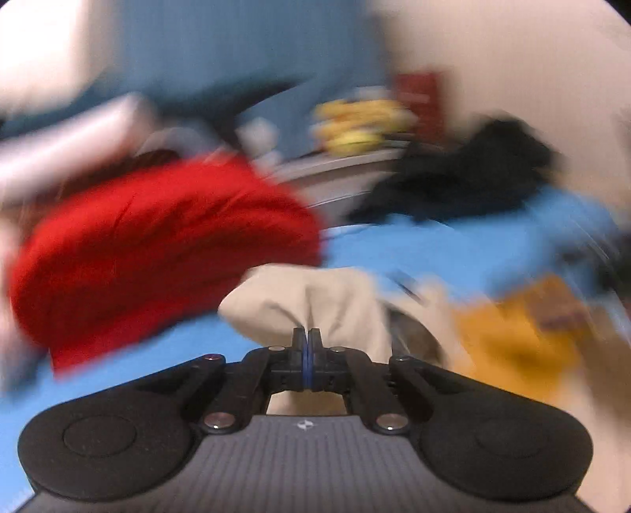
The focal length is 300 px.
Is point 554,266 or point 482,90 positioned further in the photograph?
point 482,90

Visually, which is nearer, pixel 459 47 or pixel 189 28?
pixel 459 47

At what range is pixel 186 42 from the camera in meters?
1.261

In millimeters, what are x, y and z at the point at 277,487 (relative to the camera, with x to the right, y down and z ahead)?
(-6, 40, 40)

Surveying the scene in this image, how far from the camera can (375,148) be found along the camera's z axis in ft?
3.697

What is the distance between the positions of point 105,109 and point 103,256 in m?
0.372

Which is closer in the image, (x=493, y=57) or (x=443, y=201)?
(x=443, y=201)

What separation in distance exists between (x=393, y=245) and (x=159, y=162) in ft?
1.616

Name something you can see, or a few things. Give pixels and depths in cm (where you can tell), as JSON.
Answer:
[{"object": "yellow toy", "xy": [363, 122], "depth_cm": 117.4}, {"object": "blue bed sheet", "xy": [453, 252], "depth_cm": 50.1}, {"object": "beige garment", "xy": [315, 299]}]

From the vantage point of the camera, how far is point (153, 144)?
1.553 feet

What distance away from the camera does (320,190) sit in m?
1.070

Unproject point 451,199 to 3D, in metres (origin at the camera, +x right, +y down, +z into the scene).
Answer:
(0.369, -0.163, 0.684)

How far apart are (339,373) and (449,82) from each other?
1503mm

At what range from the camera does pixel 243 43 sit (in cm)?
137.7

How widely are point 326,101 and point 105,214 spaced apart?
1.679 metres

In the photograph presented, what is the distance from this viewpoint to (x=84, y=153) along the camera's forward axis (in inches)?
16.05

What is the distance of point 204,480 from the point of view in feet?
0.131

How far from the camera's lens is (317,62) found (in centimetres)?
155.9
